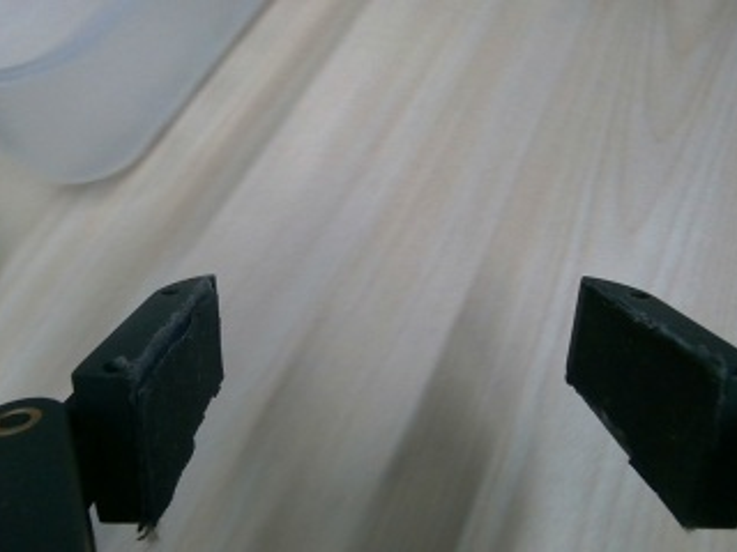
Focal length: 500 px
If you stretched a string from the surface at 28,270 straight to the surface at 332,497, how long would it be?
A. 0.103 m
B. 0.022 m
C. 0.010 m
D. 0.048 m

A. 0.103 m

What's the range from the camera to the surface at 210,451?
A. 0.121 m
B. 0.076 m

A. 0.121 m

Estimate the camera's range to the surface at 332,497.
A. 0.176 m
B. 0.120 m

B. 0.120 m

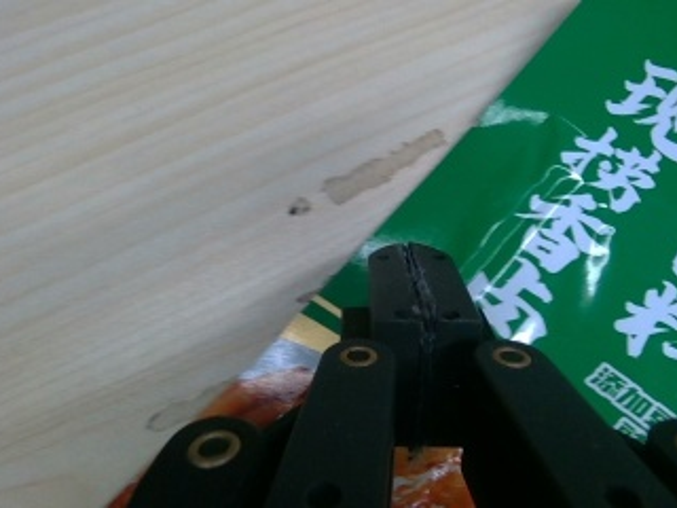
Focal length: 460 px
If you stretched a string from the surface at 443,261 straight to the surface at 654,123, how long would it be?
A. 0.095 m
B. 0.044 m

A. 0.095 m

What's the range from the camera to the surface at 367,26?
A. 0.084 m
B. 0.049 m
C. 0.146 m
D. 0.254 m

C. 0.146 m

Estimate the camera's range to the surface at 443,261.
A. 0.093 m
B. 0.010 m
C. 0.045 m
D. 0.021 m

A. 0.093 m

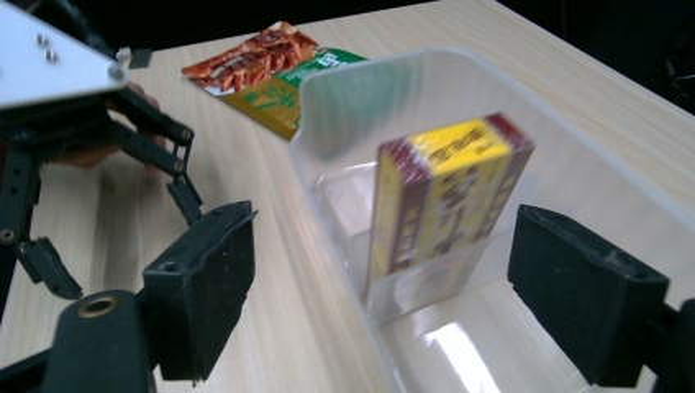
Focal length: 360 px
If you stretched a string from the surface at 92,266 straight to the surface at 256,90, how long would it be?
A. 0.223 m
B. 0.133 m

A. 0.223 m

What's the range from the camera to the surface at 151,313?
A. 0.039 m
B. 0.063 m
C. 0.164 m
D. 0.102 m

B. 0.063 m

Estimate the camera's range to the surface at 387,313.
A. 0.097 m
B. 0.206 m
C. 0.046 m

B. 0.206 m

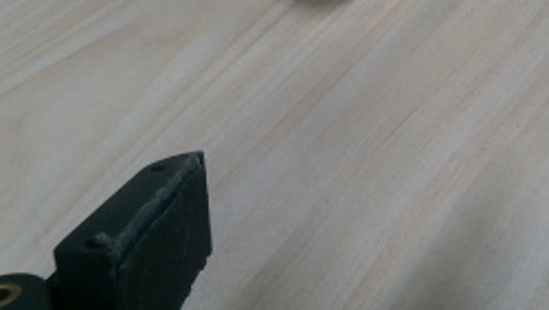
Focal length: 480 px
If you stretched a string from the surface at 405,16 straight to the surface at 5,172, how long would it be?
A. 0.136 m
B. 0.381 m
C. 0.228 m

A. 0.136 m

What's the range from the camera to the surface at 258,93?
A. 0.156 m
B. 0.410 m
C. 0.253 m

A. 0.156 m

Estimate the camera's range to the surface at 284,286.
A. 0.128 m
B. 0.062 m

A. 0.128 m

